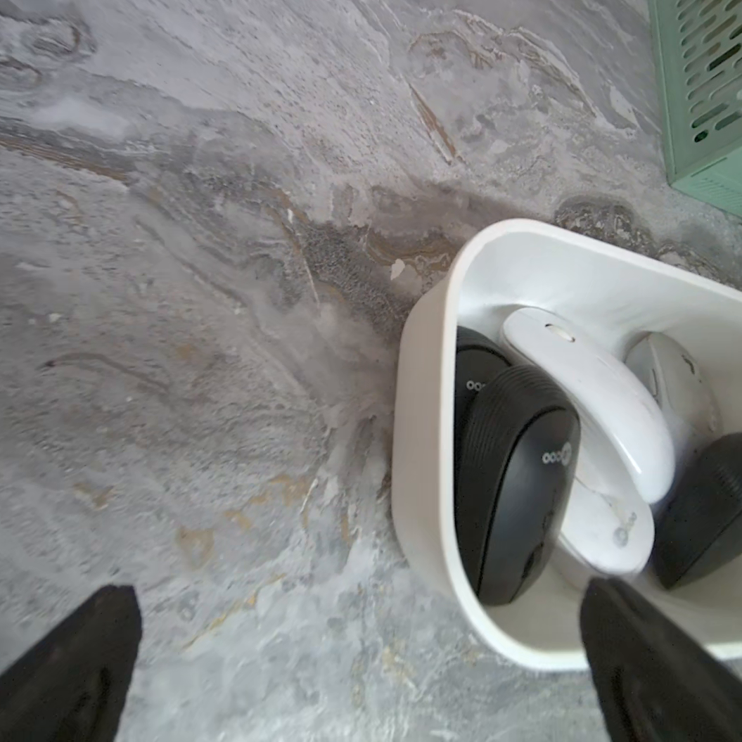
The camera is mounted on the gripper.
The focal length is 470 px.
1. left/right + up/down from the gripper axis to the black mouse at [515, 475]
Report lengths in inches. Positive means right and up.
2.3, -1.6
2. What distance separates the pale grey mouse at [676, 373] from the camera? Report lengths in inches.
10.6
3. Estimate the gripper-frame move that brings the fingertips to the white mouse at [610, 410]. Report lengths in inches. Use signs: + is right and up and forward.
4.5, -1.6, 4.5
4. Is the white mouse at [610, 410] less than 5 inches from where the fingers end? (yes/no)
no
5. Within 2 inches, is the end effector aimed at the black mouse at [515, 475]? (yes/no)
no
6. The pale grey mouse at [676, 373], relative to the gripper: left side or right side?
right
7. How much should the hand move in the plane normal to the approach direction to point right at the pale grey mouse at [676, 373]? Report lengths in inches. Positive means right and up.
7.1, -2.1
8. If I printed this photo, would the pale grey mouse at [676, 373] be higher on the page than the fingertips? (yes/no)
yes
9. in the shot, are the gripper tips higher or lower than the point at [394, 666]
higher
